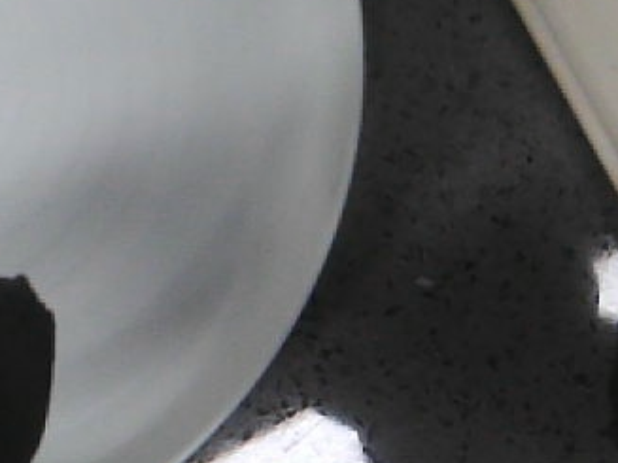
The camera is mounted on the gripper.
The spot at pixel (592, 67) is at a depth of 17.3 cm.
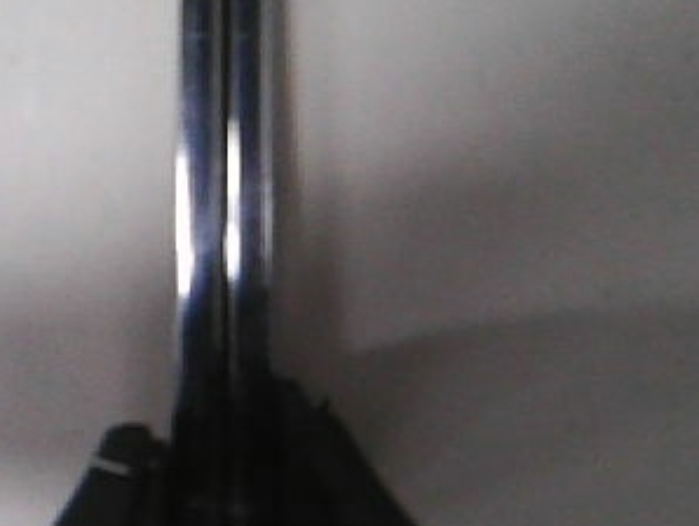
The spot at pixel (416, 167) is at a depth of 11.9 cm.
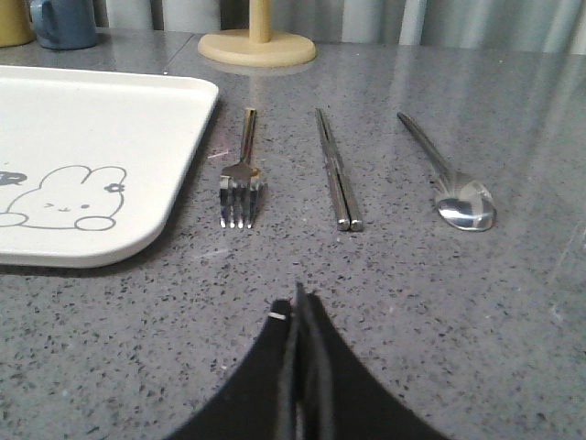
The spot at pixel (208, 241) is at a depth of 23.7 cm.
